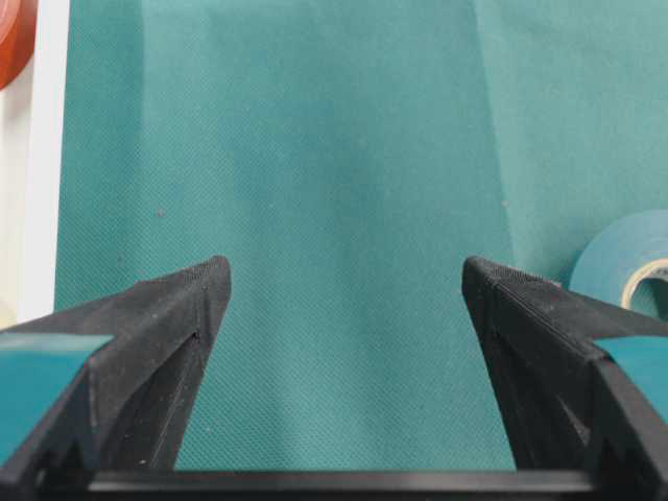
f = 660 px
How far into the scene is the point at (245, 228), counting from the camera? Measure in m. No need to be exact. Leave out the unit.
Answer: 0.25
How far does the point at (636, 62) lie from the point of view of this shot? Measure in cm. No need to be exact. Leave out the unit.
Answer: 26
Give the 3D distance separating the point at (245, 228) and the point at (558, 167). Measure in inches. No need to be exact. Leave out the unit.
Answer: 5
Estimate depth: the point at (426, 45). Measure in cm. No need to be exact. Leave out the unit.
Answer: 27
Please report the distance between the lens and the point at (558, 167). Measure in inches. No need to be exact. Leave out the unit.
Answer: 10
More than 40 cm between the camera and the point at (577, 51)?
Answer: No.
